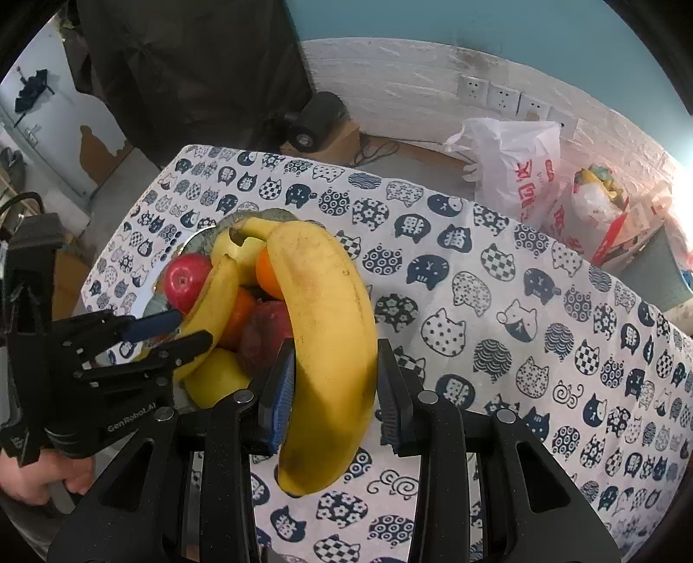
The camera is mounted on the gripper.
**Question:** Is the distance from the camera to the point at [274, 62] greater than the distance to the point at [485, 307]?
**Answer:** Yes.

**Question:** does the point at [128, 216] sit further than 19 cm away from the lens
**Answer:** Yes.

**Question:** From this vantage point, how far off is the point at [544, 318]?
**Answer:** Approx. 20.0 cm.

**Question:** what is distance of the point at [545, 267] to the camera
**Answer:** Approx. 21.2 cm.

**Question:** Which lies at a shorter distance from the camera: the point at [295, 129] or the point at [300, 471]?
**Answer:** The point at [300, 471].

**Question:** Could you tell me how far apart the point at [128, 216] and the point at [300, 471] really are?
**Answer:** Approx. 56.4 cm.

**Question:** I need the actual distance from the point at [295, 129] to the point at [545, 267], not the on-screen one.
**Answer:** Approx. 75.1 cm.

**Question:** Kindly provide the distance between the point at [485, 307] and the point at [544, 318].
**Answer:** Approx. 7.2 cm.

